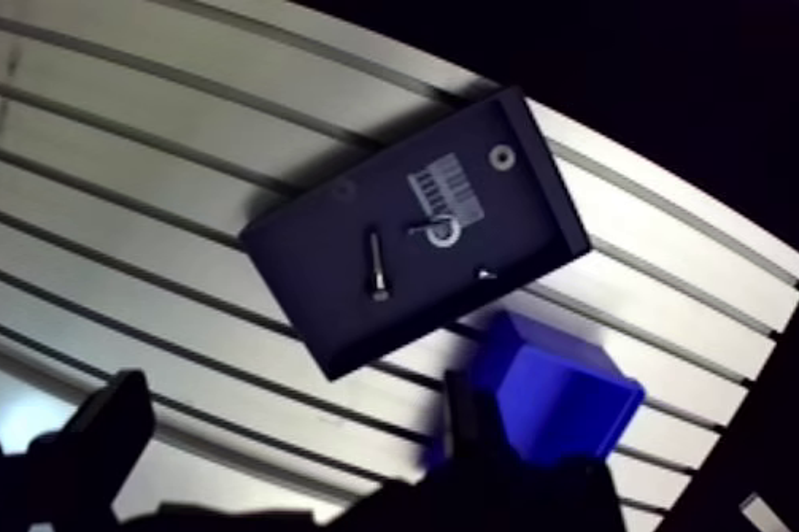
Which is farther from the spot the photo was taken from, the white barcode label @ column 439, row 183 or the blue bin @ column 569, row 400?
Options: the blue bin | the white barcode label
the blue bin
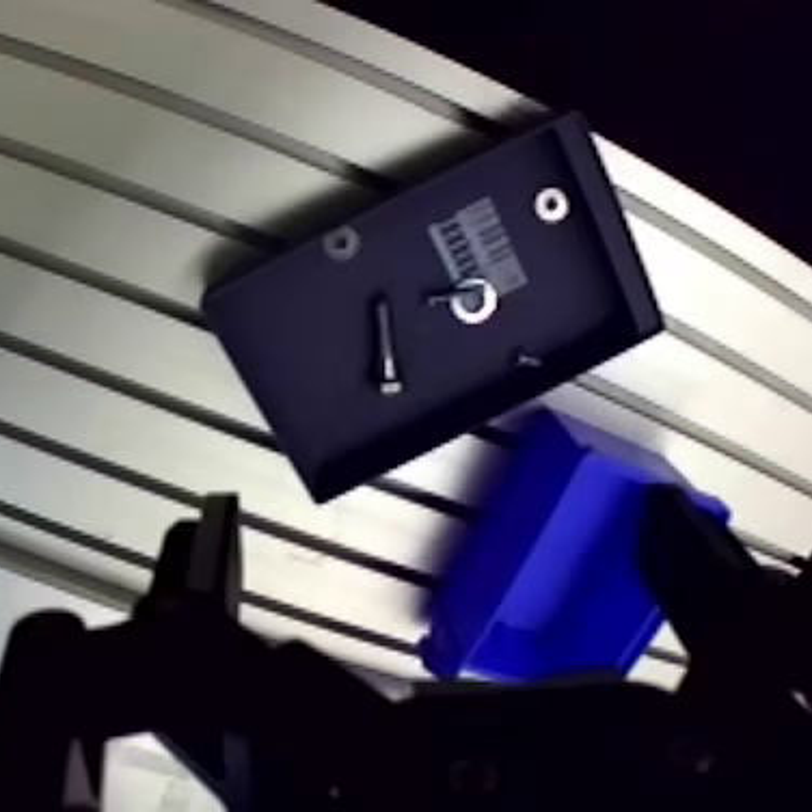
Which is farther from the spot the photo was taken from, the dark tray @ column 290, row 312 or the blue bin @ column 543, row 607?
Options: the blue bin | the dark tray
the blue bin
